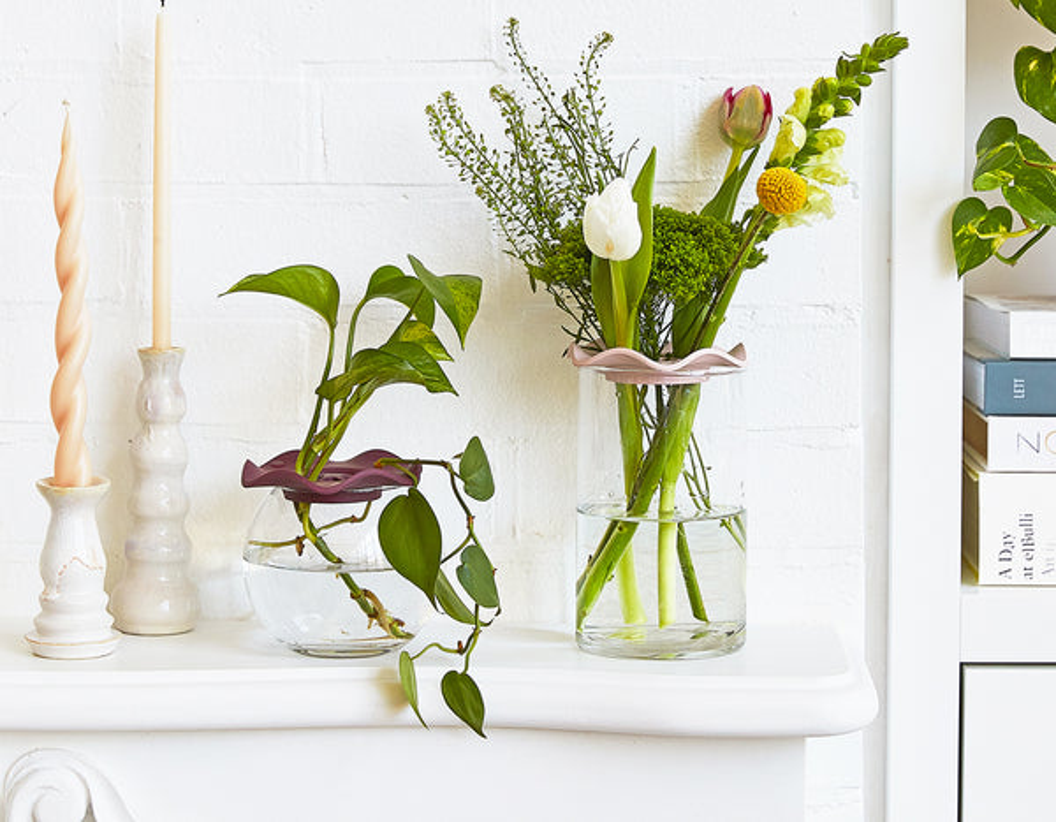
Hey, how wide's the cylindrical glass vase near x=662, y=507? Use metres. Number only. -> 0.11
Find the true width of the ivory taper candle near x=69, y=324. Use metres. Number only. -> 0.02
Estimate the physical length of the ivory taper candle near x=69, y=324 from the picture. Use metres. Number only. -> 0.25
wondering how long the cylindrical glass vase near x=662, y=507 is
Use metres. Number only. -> 0.20
